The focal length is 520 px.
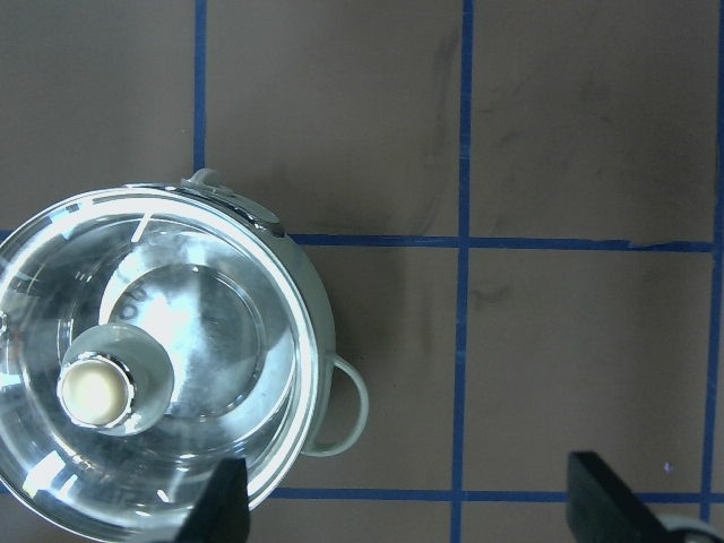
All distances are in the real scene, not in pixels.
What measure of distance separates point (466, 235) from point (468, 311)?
0.070 meters

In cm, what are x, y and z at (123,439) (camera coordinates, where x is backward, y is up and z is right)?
(-39.4, -13.0, -18.5)

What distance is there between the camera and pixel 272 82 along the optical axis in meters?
0.472

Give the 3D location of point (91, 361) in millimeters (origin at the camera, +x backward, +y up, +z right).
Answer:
(-292, -52, -155)

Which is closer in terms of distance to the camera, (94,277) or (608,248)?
(94,277)

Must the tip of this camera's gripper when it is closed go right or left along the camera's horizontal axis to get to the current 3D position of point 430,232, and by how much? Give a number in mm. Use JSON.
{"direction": "right", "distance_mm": 46}

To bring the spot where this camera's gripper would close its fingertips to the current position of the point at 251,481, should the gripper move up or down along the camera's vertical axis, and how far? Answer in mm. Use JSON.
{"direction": "down", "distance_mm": 87}

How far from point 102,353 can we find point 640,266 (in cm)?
44.5

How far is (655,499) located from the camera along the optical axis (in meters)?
0.491

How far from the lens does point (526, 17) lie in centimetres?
47.0

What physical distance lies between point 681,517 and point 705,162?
0.334 metres

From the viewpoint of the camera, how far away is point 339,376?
48.4cm

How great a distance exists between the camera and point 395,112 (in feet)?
1.555

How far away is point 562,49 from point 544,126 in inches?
2.78

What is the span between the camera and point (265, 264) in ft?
1.155

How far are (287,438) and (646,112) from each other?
1.375 feet

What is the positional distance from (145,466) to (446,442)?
259 mm

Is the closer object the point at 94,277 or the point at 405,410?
the point at 94,277

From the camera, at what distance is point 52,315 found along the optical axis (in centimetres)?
38.0

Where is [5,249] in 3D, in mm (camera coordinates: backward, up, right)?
(-340, 12, -238)

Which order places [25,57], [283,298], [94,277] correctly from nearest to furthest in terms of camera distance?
[283,298]
[94,277]
[25,57]

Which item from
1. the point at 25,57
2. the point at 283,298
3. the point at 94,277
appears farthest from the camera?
the point at 25,57

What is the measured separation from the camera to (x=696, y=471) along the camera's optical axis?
0.490m

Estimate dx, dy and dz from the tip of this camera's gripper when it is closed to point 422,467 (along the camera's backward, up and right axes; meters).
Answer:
(-0.329, -0.127, 0.039)

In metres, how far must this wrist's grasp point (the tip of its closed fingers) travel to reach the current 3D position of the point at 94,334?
0.236

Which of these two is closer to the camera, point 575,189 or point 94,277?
point 94,277

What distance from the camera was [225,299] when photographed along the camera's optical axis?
41.4 cm
